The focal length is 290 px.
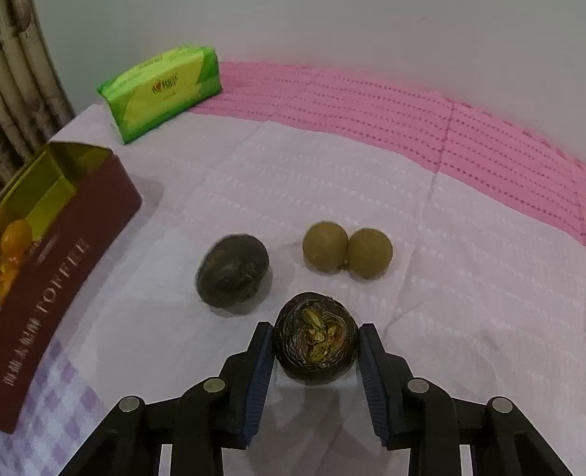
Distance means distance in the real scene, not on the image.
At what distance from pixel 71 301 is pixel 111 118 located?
214 millimetres

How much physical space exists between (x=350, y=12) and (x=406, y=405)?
0.363 meters

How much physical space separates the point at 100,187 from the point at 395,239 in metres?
0.196

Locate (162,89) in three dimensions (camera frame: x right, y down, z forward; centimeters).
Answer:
(-14.4, -16.2, 26.2)

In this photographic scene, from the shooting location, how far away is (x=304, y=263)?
159mm

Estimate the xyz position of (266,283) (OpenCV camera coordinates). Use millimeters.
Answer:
(-15, 24, 154)

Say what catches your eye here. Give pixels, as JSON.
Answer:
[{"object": "tin", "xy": [48, 267]}]

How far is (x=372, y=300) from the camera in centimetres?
14.2

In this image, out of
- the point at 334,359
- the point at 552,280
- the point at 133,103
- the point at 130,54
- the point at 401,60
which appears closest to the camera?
the point at 334,359

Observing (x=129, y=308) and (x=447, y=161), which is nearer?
(x=129, y=308)

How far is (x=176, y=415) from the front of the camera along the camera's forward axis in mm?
60

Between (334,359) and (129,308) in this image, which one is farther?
(129,308)

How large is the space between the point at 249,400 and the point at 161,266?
4.79 inches

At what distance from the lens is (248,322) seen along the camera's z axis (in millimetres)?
141

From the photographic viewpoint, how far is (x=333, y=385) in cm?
11.8

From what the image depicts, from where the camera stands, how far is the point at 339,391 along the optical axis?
116 mm

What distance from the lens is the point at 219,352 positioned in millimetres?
133

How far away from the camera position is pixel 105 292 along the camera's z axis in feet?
0.526
